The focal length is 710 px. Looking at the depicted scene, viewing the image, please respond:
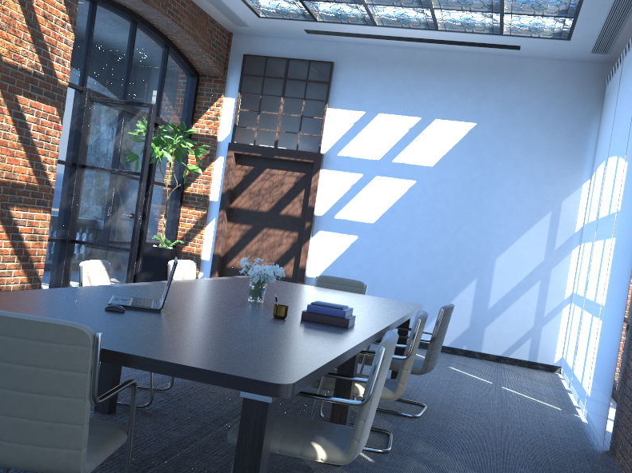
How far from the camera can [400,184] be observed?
9625mm

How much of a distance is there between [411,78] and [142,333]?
7349 millimetres

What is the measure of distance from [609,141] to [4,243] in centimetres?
624

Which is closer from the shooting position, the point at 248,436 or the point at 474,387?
the point at 248,436

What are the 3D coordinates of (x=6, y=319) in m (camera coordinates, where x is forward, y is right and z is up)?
(2.42, -1.06, -0.29)

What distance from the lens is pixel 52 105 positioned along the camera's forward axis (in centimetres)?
659

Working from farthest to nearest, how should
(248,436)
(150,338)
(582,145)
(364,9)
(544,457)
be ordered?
(582,145) > (364,9) > (544,457) > (150,338) > (248,436)

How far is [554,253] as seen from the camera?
9097 mm

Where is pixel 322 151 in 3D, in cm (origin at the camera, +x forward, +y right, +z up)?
(991, 10, 118)

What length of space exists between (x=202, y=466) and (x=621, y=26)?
6.43 metres

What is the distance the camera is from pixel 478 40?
29.1ft

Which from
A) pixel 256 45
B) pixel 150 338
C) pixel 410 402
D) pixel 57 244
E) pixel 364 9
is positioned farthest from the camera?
pixel 256 45

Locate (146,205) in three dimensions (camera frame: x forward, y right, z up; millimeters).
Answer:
(9407, -2245, 404)

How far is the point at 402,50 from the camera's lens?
31.7ft

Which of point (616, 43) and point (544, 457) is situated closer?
point (544, 457)

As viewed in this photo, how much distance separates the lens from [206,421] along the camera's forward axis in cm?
467

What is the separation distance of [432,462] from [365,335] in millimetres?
1106

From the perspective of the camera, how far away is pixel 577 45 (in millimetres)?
8472

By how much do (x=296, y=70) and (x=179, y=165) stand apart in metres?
2.16

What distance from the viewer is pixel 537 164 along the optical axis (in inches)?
362

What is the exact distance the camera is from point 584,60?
9031 mm

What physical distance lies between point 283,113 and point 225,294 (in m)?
5.37

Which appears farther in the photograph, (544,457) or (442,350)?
(442,350)
